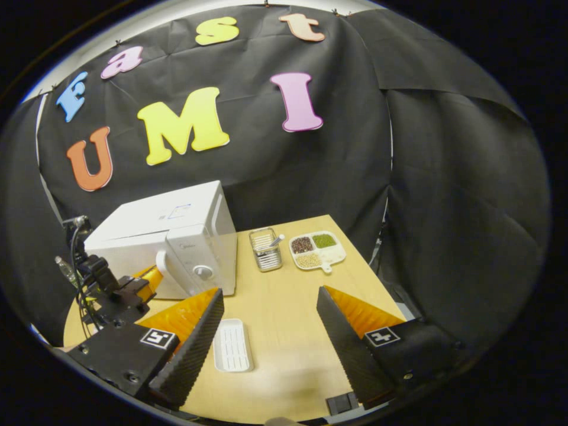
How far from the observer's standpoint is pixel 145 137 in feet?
1.804

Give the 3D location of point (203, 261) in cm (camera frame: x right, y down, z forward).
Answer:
(-16.4, 11.3, 35.0)

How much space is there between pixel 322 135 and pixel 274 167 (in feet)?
0.847

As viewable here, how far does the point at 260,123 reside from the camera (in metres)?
0.656

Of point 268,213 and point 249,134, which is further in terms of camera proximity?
point 268,213

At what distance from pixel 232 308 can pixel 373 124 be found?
95.9 centimetres

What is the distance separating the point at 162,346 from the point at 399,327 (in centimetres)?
11.4

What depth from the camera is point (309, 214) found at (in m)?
0.885

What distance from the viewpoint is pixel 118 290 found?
180 millimetres

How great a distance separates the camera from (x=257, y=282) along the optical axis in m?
0.478

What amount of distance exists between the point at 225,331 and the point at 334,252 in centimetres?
38.6

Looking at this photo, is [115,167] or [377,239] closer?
[115,167]

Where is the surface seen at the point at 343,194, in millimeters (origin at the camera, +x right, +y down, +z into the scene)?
(285, -97, 866)

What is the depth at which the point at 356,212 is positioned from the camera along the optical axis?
3.045 feet

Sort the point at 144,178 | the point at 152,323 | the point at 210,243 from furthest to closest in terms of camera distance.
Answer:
the point at 144,178 > the point at 210,243 > the point at 152,323

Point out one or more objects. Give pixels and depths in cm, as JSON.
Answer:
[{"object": "small metal basket", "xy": [265, 249], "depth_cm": 48.4}, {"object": "white divided dish", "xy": [318, 249], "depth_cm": 55.9}, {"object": "wooden bench", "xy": [291, 331], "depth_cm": 33.2}]

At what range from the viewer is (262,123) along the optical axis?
65.7 centimetres

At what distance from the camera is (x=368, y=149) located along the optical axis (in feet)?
2.534
